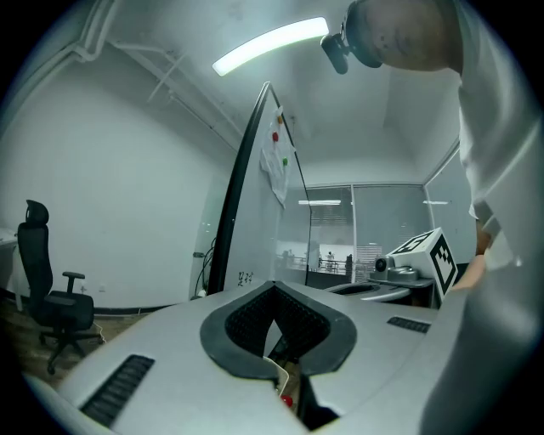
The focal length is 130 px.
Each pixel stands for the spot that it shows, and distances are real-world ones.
* **point-to-point distance the spot at <230, 197>–the spot at <185, 199>:** 6.9 feet
* **deeper of the spot at <185, 199> and the spot at <367, 240>:** the spot at <185, 199>
* **line length the spot at <192, 279> to the spot at <206, 250>:** 1.8 feet
* **depth separation the spot at <218, 245> to the spot at <192, 279>:** 5.6 feet
* **distance camera to the spot at <200, 217>:** 6.8 feet
